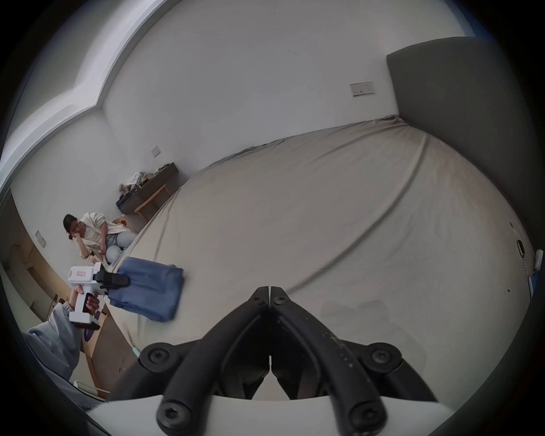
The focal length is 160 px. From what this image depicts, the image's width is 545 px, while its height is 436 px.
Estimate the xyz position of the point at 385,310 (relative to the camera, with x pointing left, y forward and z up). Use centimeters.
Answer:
(-18.5, 19.3, -15.0)

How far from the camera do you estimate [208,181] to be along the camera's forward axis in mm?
1111

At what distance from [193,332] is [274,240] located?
307 millimetres

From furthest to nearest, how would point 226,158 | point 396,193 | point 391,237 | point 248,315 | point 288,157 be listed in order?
point 226,158 → point 288,157 → point 396,193 → point 391,237 → point 248,315

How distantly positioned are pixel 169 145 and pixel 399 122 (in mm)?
2164

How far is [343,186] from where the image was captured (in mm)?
469

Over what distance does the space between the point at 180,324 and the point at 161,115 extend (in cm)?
188.1

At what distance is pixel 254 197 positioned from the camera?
62.9cm

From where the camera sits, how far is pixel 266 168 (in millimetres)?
829

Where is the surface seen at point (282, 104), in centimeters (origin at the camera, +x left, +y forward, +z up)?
(-7.5, 102.9, 86.9)

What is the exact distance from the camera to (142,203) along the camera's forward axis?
1.295 m

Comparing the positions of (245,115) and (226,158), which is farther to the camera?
(226,158)

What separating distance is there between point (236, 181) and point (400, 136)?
92.3cm

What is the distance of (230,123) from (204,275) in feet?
4.197

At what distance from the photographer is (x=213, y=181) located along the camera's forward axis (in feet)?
3.453

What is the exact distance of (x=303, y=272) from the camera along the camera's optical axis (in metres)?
0.310

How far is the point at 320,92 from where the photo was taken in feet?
2.965

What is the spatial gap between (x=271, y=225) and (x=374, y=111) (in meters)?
1.202

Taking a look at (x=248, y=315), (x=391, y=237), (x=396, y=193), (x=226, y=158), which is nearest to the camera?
(x=248, y=315)

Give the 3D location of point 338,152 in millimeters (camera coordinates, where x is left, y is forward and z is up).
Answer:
(-305, 665, 305)

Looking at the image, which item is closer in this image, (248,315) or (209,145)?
(248,315)

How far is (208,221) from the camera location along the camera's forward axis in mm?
630
